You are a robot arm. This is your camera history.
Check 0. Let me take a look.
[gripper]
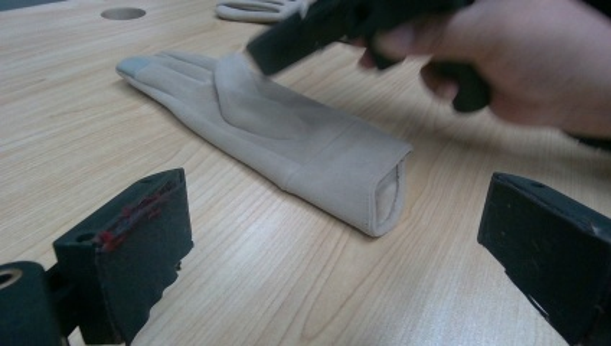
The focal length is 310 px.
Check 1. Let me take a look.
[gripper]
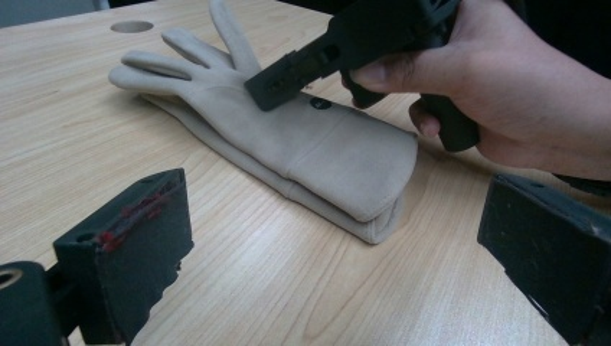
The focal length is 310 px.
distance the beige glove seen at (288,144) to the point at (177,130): 95 millimetres
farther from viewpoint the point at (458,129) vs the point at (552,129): the point at (458,129)
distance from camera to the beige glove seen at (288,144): 195 millimetres
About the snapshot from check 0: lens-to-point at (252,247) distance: 154 millimetres
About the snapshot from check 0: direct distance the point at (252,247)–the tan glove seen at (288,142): 75 millimetres
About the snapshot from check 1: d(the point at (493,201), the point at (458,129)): 129 millimetres
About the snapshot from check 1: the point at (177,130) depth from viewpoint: 234 millimetres
